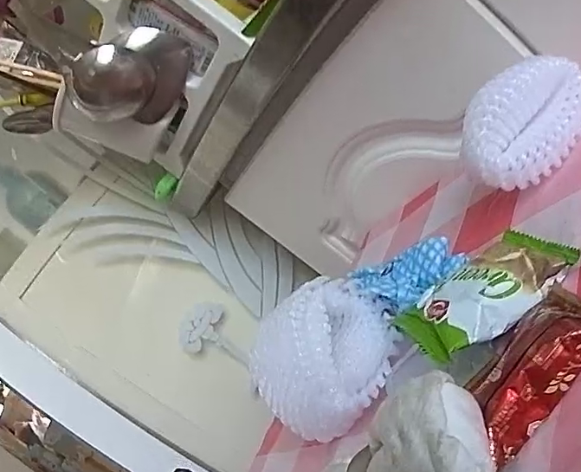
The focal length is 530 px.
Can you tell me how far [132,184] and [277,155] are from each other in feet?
0.834

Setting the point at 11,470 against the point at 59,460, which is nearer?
the point at 11,470

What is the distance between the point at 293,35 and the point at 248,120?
119 millimetres

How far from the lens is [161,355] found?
25.42 inches

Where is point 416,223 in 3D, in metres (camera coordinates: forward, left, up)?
(0.430, -0.104, 0.011)

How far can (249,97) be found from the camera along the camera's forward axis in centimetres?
47.9

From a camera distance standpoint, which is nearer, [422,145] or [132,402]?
[422,145]

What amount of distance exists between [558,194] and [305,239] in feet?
1.296

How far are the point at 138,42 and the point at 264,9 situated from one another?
0.448 ft

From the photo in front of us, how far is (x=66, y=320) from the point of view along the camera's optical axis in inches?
24.17

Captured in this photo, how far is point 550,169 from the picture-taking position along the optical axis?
0.272m

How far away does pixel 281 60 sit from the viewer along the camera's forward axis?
1.405 ft

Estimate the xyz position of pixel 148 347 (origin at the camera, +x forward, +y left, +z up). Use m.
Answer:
(0.642, 0.182, -0.132)

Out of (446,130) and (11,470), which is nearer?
(446,130)

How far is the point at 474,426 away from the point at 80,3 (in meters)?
0.562

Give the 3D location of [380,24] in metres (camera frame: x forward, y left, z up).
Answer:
(0.381, -0.060, 0.163)

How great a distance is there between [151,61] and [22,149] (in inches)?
11.79

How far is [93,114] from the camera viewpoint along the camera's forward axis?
50.4cm

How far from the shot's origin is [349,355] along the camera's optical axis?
26.5 cm

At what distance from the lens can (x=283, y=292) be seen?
729 mm

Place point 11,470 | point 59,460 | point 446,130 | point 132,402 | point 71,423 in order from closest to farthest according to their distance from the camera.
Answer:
point 446,130 → point 71,423 → point 132,402 → point 11,470 → point 59,460

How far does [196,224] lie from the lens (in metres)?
0.714

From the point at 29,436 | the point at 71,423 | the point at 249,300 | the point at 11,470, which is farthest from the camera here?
the point at 29,436
